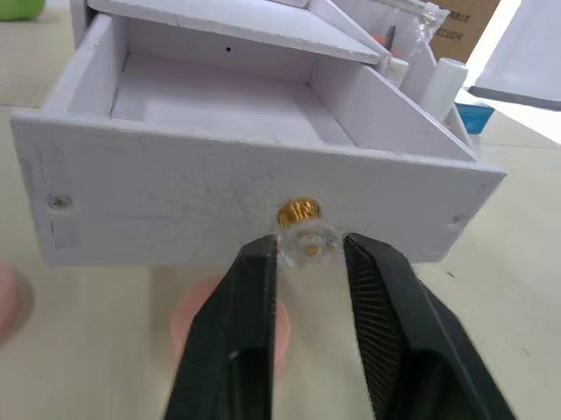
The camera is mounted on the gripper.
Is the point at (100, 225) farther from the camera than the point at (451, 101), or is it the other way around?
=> The point at (451, 101).
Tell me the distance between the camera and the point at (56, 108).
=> 3.3 inches.
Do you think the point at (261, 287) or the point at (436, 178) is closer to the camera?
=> The point at (261, 287).
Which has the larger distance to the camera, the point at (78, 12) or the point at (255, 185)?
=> The point at (78, 12).
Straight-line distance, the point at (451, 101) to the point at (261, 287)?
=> 10.3 inches.
